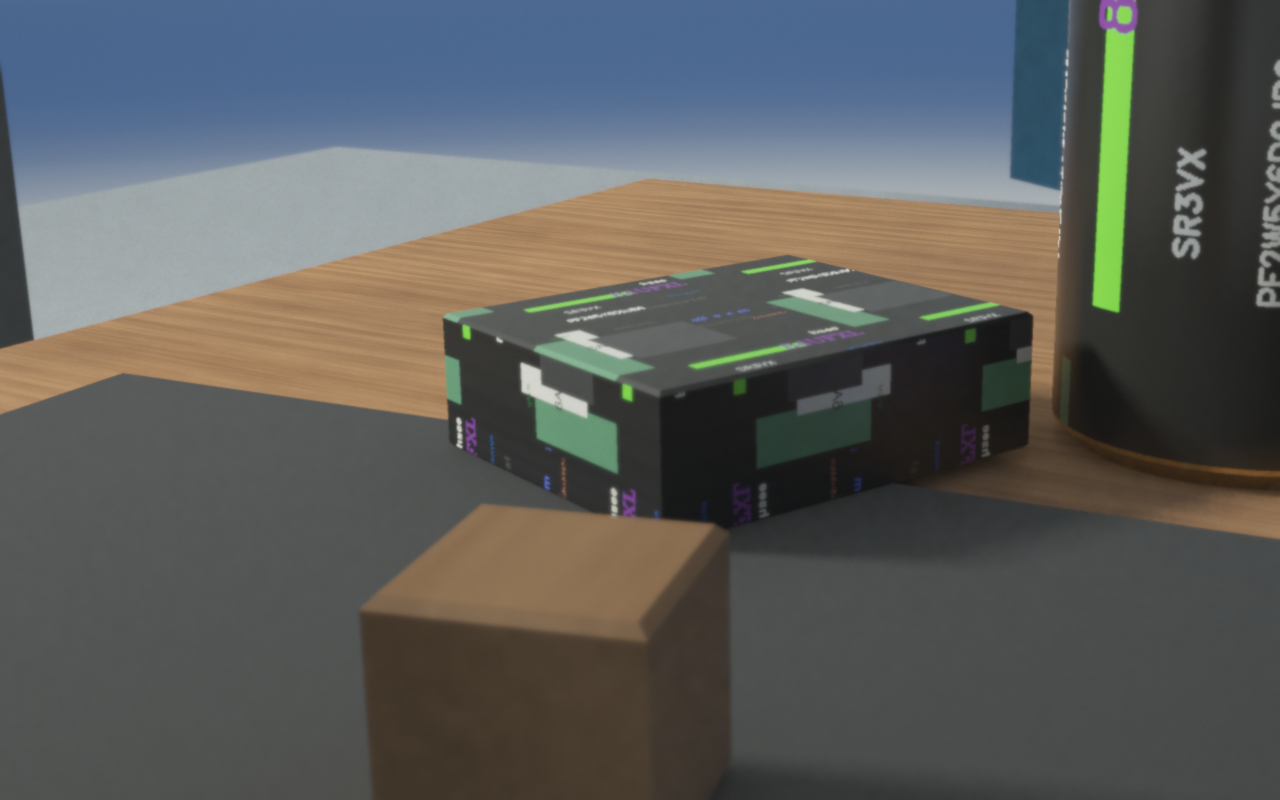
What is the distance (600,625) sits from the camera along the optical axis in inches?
7.17

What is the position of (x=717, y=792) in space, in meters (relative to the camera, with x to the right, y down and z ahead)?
(0.009, 0.047, 0.213)

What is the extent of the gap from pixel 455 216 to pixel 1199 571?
15.670 feet

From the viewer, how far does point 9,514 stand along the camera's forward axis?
315 millimetres

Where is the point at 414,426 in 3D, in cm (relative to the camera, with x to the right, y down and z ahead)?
(-4.6, 0.5, 36.1)

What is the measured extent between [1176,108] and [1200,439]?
0.194ft

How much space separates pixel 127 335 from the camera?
1.482 feet

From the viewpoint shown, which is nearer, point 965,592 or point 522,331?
point 965,592

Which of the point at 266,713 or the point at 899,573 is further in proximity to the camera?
the point at 899,573

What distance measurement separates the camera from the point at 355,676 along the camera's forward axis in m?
0.25

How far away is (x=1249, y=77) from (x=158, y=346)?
0.27 metres

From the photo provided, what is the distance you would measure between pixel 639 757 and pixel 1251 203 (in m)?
0.17

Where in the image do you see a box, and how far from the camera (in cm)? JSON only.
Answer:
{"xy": [736, 388], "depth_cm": 29.3}

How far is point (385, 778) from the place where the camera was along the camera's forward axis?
0.20 m

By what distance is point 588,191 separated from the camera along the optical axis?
17.519 ft

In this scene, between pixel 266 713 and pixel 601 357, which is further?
pixel 601 357

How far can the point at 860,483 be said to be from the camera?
314 millimetres

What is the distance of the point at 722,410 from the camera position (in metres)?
0.29
